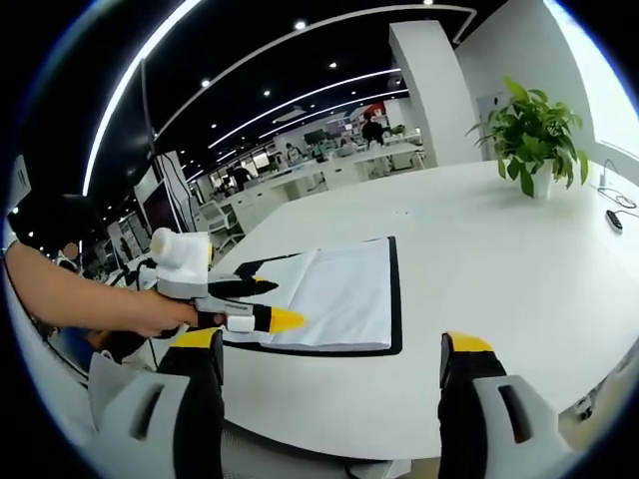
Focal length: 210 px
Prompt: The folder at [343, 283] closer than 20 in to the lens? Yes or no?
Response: Yes

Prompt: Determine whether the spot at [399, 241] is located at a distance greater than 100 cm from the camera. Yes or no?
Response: No

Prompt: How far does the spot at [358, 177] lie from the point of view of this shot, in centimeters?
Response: 248.8 cm

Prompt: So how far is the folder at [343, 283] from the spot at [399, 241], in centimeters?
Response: 18.3 cm

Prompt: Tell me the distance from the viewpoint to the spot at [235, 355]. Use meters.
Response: 0.312 m

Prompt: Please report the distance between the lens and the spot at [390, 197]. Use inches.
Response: 30.5 in

